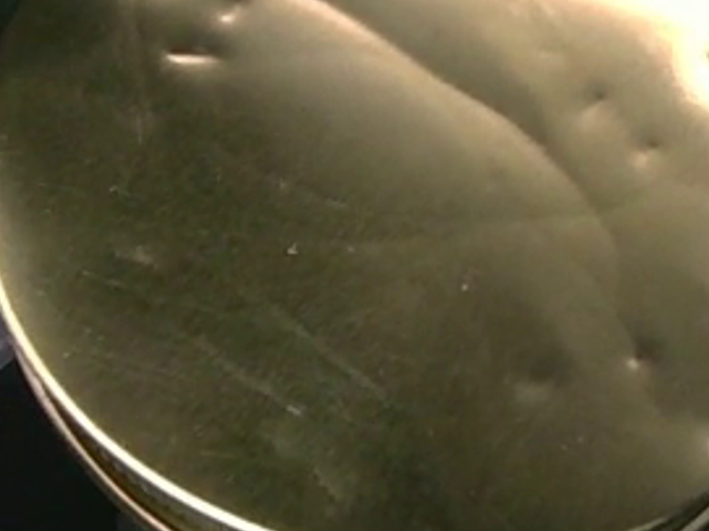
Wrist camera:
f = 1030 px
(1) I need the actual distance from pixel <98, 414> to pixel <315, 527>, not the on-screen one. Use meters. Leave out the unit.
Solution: 0.019
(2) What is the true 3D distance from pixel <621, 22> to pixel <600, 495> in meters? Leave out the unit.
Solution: 0.043
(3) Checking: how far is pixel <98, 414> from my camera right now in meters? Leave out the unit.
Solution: 0.083
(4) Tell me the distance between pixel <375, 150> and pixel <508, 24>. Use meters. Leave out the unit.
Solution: 0.018
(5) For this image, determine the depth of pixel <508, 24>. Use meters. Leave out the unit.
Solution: 0.092
